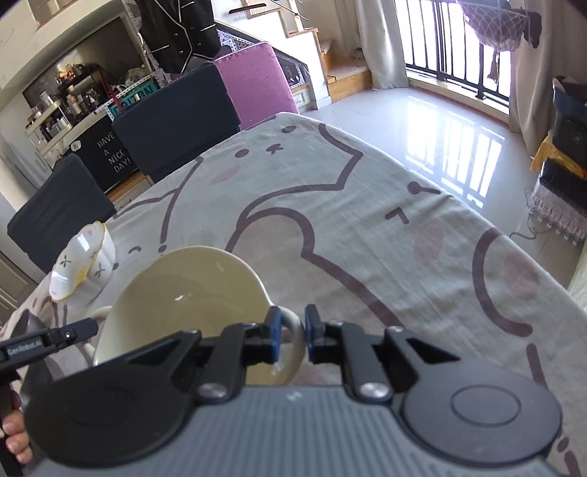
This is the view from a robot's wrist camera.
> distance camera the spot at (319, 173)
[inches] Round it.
13 in
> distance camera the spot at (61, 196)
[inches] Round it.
25 in
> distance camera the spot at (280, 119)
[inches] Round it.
18 in
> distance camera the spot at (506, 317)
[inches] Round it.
7 in
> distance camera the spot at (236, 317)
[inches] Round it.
7 in
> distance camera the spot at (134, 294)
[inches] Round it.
8 in
